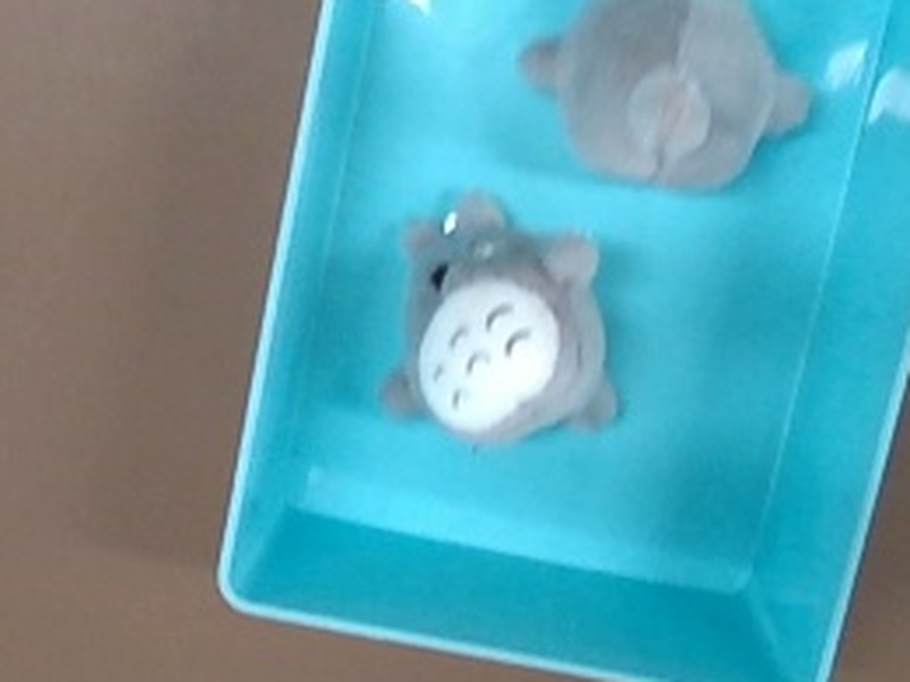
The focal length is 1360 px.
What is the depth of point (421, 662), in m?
0.635
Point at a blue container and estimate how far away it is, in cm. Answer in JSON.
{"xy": [670, 547], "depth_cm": 62.5}
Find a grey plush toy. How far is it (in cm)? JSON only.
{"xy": [670, 85], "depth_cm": 50.0}
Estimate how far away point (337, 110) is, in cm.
55.0
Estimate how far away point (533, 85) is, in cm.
56.4
